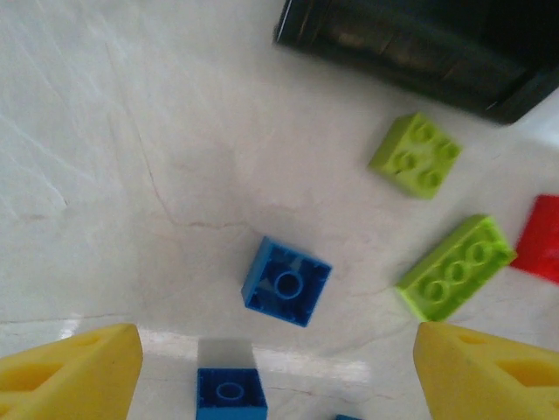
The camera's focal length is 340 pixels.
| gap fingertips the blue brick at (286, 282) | 7.3 centimeters |
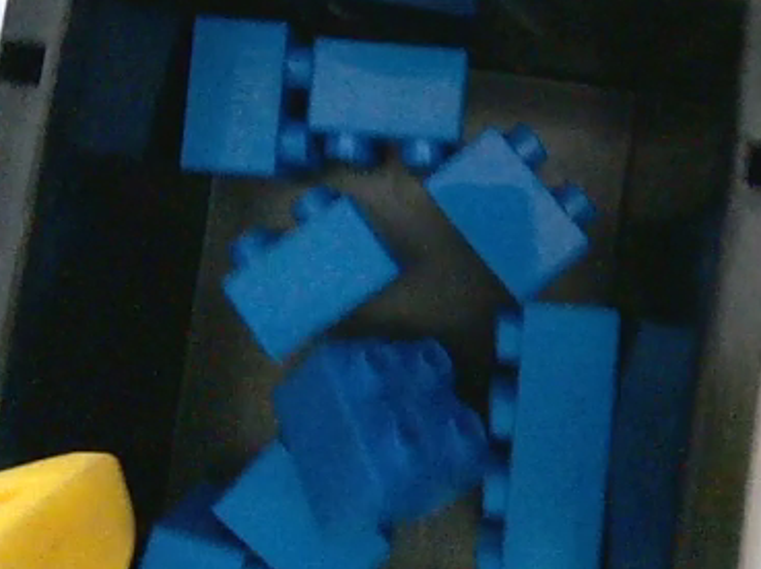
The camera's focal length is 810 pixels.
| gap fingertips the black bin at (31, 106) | 8.6 centimeters |
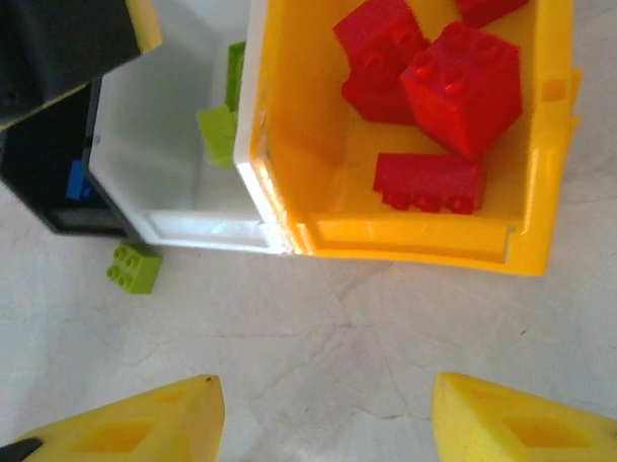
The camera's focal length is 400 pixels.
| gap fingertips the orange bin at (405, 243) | 10.4 centimeters |
